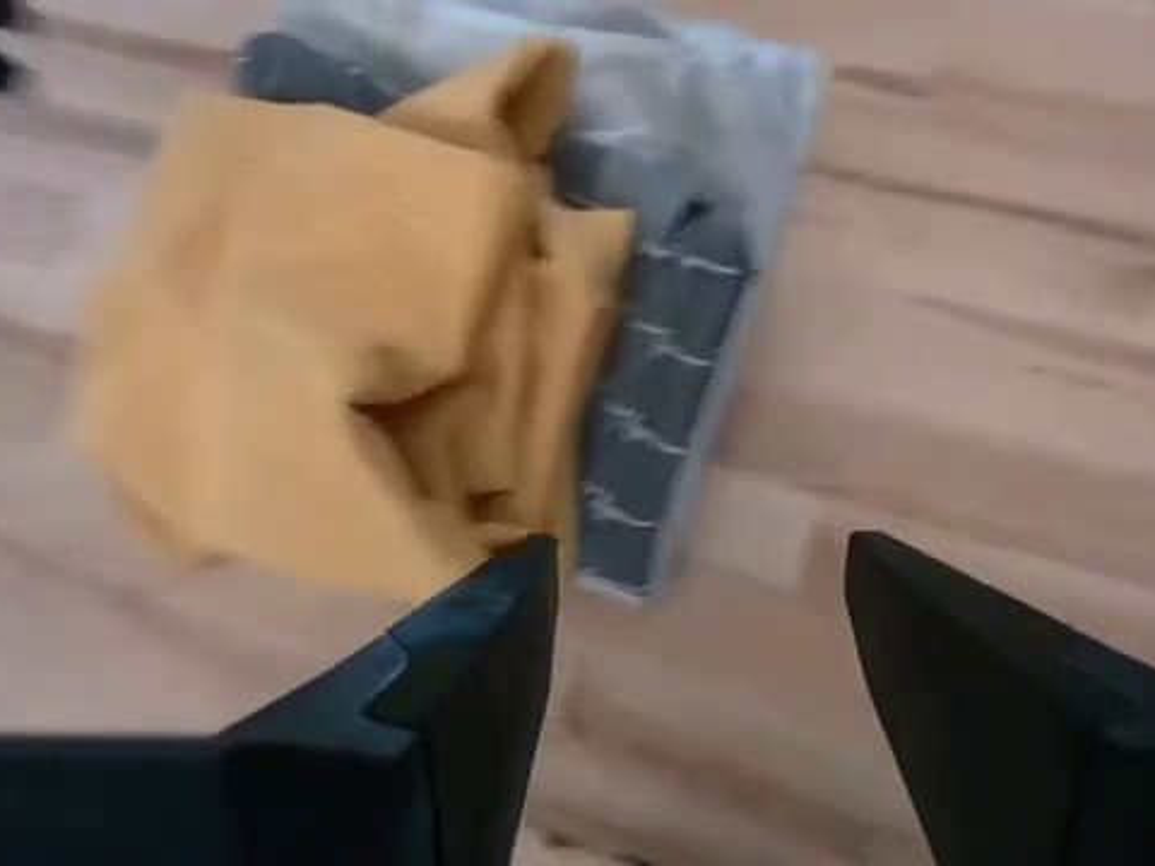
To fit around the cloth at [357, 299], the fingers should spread 16.8 centimeters.
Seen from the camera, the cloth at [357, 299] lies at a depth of 24.3 centimeters.
